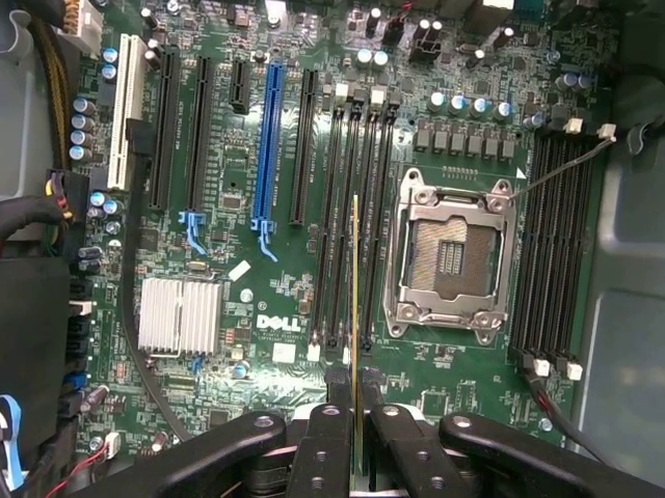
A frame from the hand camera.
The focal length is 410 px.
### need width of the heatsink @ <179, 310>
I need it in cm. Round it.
4 cm

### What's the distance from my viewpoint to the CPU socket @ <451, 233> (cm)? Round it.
25 cm

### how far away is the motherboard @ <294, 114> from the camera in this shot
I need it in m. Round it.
0.24 m

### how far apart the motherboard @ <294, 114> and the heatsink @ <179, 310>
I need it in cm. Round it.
14 cm

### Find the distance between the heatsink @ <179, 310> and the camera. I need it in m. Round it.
0.24 m

